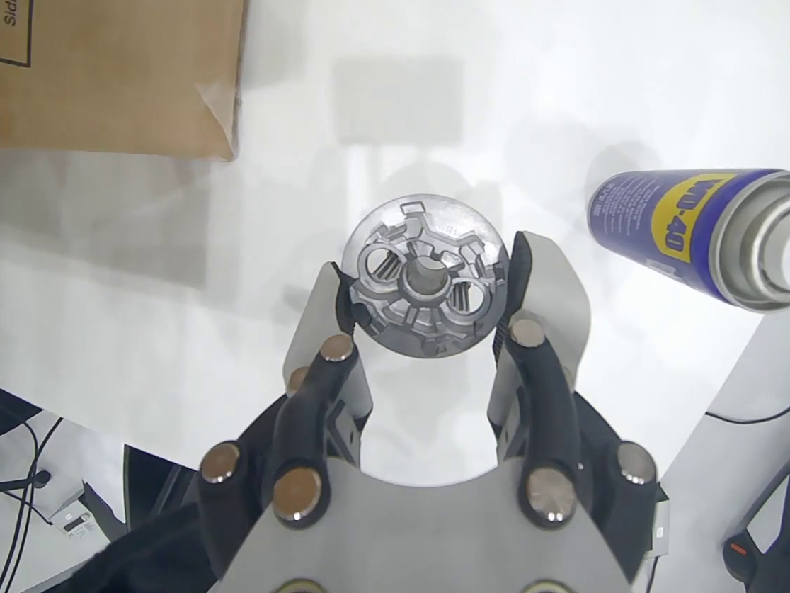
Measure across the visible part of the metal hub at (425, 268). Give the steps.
Real size: about 5.6 cm
Edges: (406, 196), (449, 356)
Size in pixels = sqrt((449 - 406)^2 + (356 - 196)^2) = 166 px
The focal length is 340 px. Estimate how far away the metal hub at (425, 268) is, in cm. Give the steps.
Distance from the camera = focal length * real size / size in pixels = 340 * 5.6 / 166 = 11.5 cm
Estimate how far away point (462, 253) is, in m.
0.11
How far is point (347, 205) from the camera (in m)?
0.20
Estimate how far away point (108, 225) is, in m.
0.21
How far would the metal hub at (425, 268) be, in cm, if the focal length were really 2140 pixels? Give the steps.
Distance from the camera = focal length * real size / size in pixels = 2140 * 5.6 / 166 = 72.2 cm
